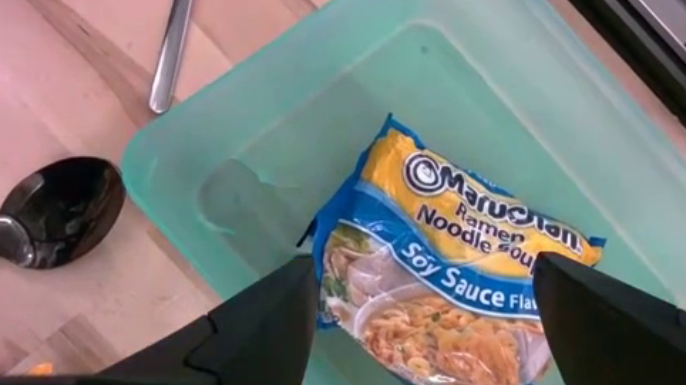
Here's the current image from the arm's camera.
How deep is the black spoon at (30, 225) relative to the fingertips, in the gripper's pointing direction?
It's 8.5 centimetres.
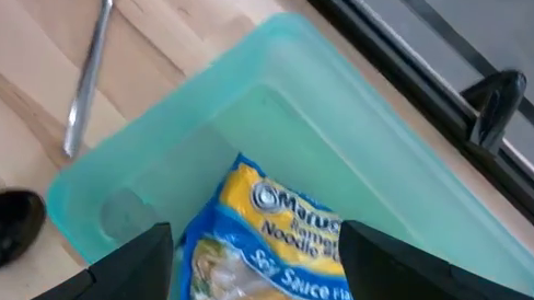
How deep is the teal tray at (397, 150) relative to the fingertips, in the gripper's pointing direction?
It's 17.8 centimetres.
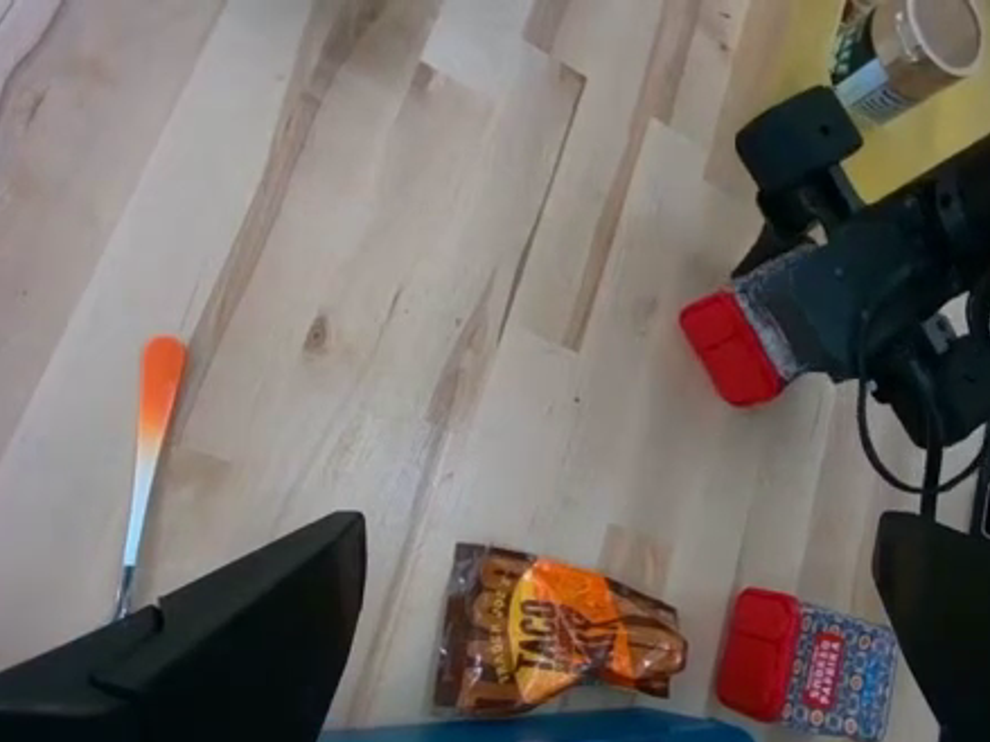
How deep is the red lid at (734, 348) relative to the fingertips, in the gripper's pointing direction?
It's 28.6 centimetres.
